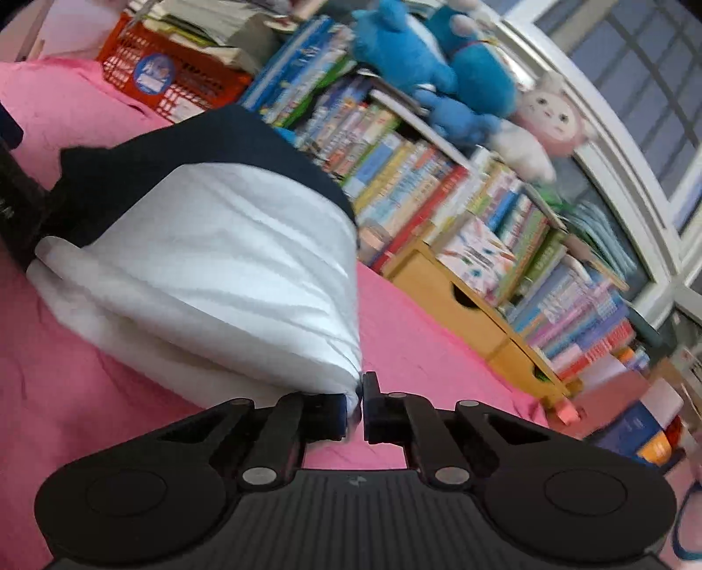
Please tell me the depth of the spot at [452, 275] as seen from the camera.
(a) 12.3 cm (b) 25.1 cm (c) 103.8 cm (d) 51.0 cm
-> d
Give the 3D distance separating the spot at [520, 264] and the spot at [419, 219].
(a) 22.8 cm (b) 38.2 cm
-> a
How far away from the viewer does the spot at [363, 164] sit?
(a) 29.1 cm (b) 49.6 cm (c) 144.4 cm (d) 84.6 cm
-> b
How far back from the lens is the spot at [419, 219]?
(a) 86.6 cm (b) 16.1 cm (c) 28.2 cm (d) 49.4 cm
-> d
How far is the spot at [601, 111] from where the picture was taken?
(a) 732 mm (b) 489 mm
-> b
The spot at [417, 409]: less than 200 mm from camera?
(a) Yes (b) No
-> a
